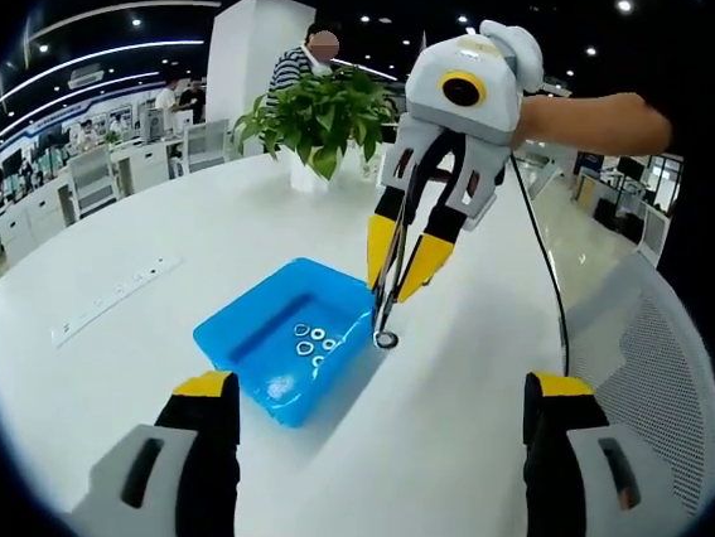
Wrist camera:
How much distance separates the camera from the spot at (228,172) (centimetres)?
=> 85.6 cm.
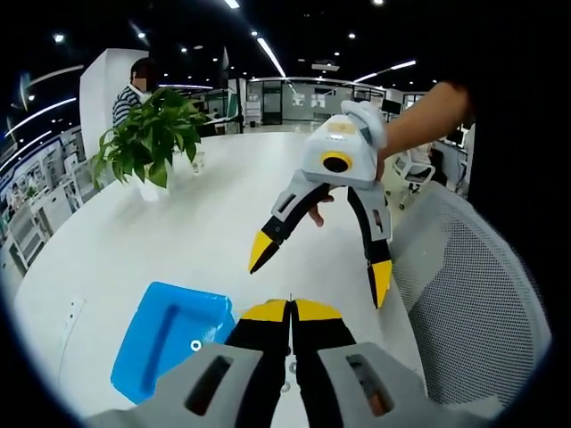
How much distance separates the camera from the spot at (267,139) (centimetres)?
=> 121.8 cm.
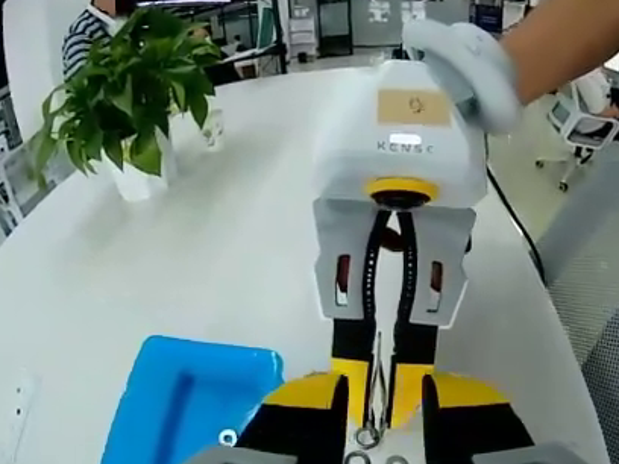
How much distance separates the camera from the spot at (166,144) (centimetres)?
=> 52.7 cm.
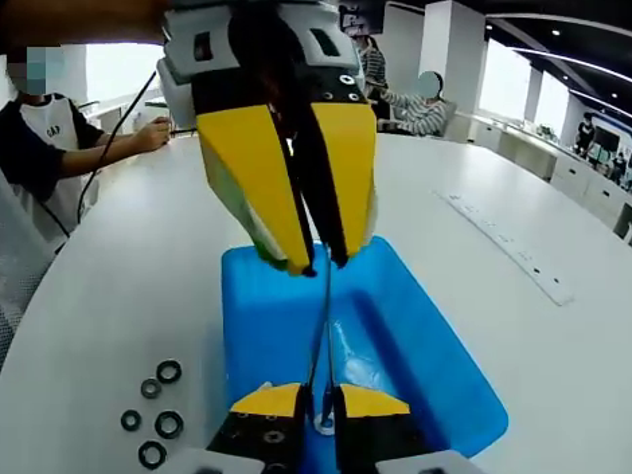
How much distance separates the camera from the spot at (86,290) (centimetres)?
=> 20.8 cm.
